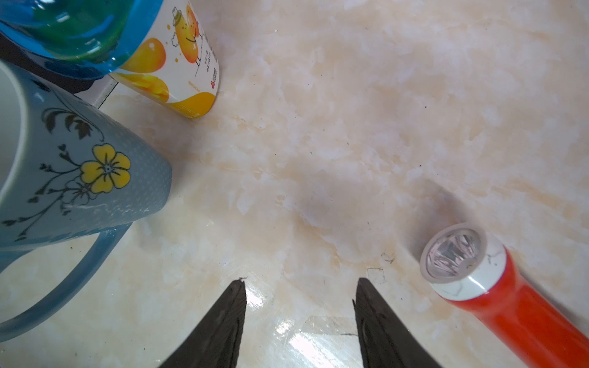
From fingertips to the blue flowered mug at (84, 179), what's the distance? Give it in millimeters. About 112 millimeters.
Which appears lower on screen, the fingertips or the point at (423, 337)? The point at (423, 337).
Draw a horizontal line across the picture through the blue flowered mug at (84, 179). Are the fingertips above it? No.
